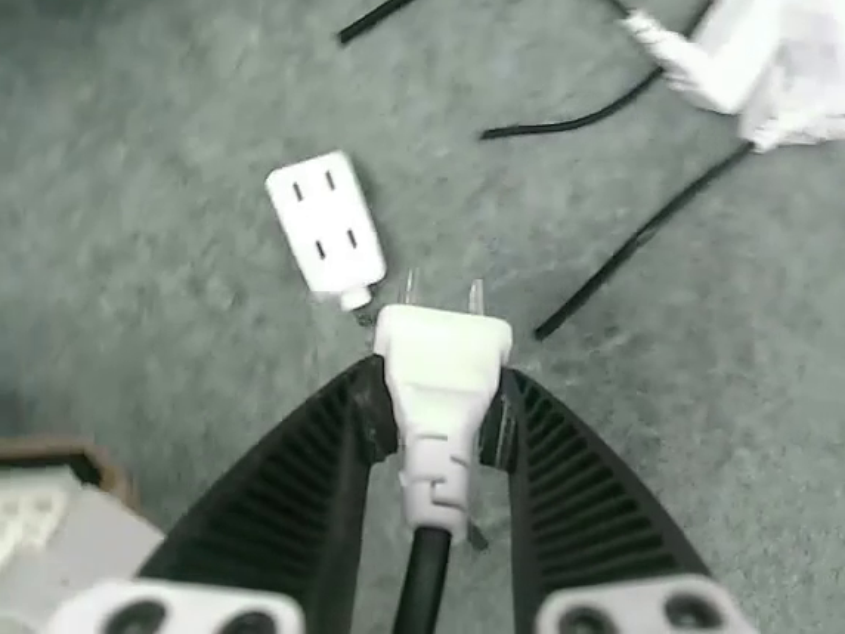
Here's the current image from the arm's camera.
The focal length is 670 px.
Measure the width of the white outlet block at <325, 225> from the image. Answer in cm. 3.1
What's the span of the white outlet block at <325, 225> along its longest direction, in cm? 5.7
Distance of the white outlet block at <325, 225> relative to the white two-prong plug at <443, 353>, in cm? 12.9
The white two-prong plug at <443, 353> or the white outlet block at <325, 225>: which one is farther away from the camera? white outlet block
